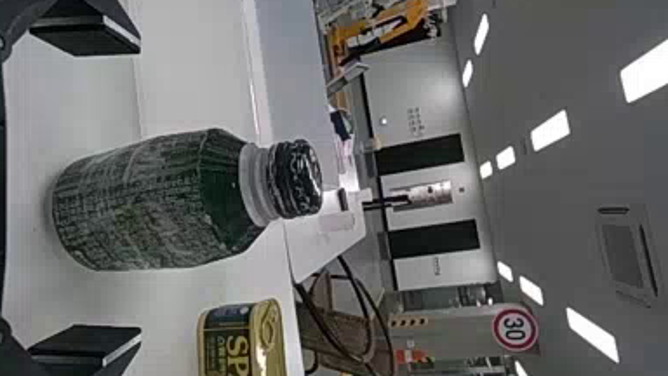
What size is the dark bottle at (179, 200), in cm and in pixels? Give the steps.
Real span: about 13.5 cm
Edges: (55, 220), (321, 179)
Span in the image = sqrt((321 - 55)^2 + (220 - 179)^2) = 269 px
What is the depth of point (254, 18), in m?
0.537
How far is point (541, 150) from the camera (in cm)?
509.0
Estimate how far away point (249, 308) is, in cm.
29.7
